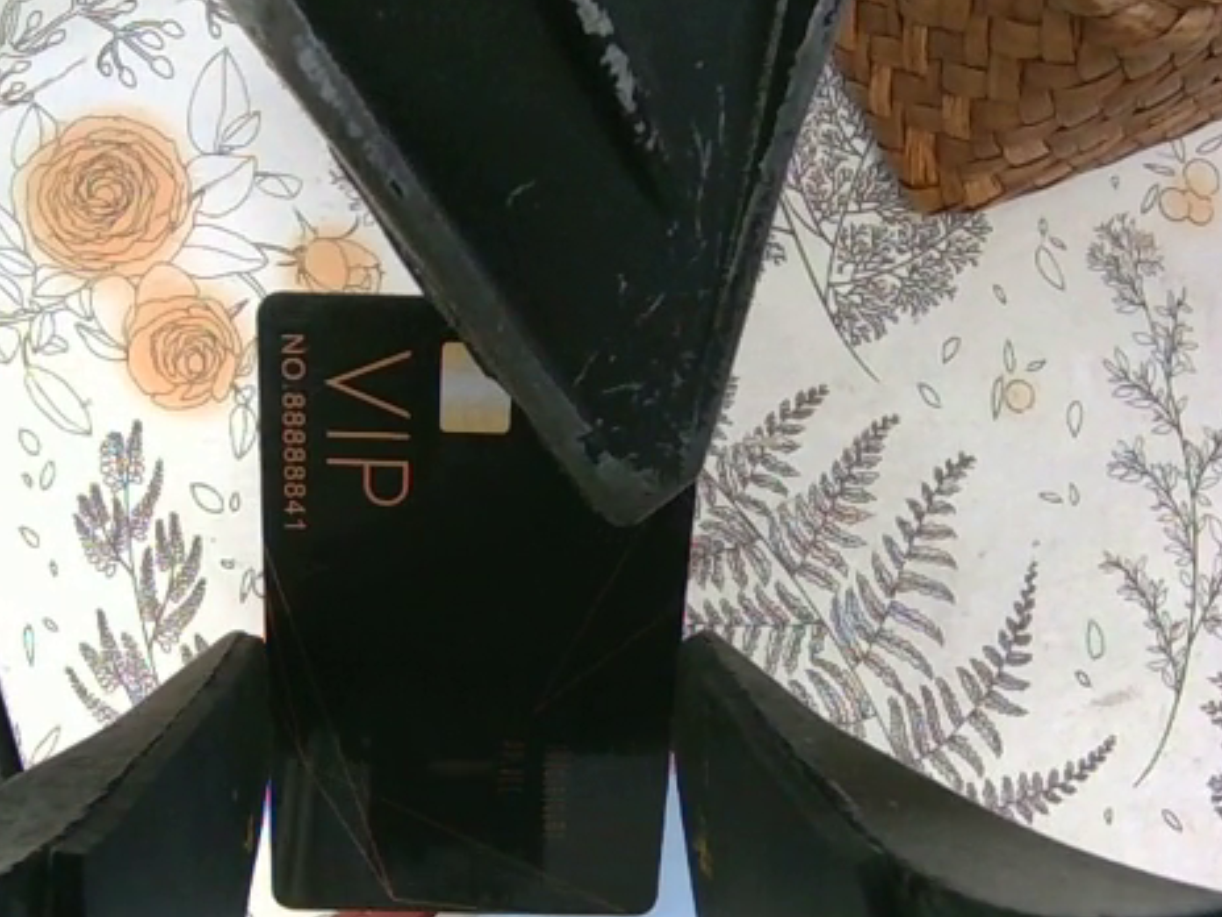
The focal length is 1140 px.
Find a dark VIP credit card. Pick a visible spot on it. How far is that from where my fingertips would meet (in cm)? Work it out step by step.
Where the fingertips would meet: pixel (470, 659), depth ≈ 14.9 cm
Dark VIP credit card: pixel (470, 610), depth ≈ 14.8 cm
Forward = object depth - fingertip depth = 14.8 - 14.9 = -0.1 cm
Right of the fingertips ≈ 0.0 cm
Down from the fingertips ≈ -0.6 cm
Straight-line distance = √(forward² + right² + down²) = √((-0.1)² + 0.0² + (-0.6)²) = 0.6 cm
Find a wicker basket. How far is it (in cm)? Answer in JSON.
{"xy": [1091, 11], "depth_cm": 19.1}
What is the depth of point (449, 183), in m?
0.100
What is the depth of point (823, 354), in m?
0.264
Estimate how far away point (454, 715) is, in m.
0.151
